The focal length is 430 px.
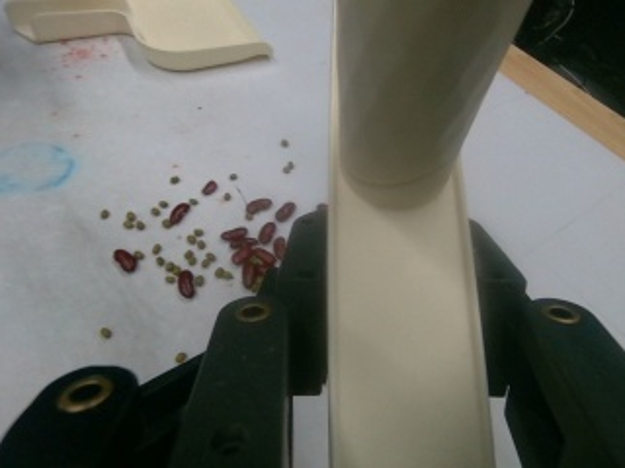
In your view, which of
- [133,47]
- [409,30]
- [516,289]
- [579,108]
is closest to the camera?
[409,30]

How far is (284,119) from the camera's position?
327 millimetres

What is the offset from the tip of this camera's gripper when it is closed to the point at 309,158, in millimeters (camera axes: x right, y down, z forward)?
(-20, -60, 192)

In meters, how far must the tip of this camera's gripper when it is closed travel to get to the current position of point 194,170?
0.21

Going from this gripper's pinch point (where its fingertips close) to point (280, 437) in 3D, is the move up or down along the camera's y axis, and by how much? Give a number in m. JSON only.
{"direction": "down", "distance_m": 0.017}

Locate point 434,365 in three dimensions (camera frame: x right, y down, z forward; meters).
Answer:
(0.021, 0.023, 0.071)

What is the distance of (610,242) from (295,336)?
0.947ft

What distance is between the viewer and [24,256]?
0.788ft

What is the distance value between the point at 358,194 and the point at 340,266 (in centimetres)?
1.7

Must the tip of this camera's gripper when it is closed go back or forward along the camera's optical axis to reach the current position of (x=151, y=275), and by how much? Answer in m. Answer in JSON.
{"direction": "forward", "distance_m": 0.126}

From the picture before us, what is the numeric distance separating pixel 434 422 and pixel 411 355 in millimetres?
11

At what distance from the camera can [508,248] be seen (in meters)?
0.27

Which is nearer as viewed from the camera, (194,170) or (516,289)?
(516,289)

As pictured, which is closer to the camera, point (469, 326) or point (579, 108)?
point (469, 326)

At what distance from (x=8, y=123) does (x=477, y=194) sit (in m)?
0.32

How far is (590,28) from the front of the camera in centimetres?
152.9

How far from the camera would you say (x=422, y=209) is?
87 mm

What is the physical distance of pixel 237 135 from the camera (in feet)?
1.02

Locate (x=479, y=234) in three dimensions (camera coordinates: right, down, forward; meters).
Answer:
(0.037, 0.000, 0.092)

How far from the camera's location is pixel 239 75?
358 millimetres

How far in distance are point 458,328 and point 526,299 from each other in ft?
0.04

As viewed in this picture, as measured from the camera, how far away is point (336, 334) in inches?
2.98

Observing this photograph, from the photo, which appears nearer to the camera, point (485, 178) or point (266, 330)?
point (266, 330)

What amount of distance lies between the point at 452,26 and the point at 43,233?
259mm

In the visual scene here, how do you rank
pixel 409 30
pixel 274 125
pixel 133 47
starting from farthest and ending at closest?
pixel 133 47 > pixel 274 125 > pixel 409 30

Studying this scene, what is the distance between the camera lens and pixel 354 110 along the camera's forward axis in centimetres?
7.7

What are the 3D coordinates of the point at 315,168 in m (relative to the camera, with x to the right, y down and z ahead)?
(0.003, -0.046, 0.297)
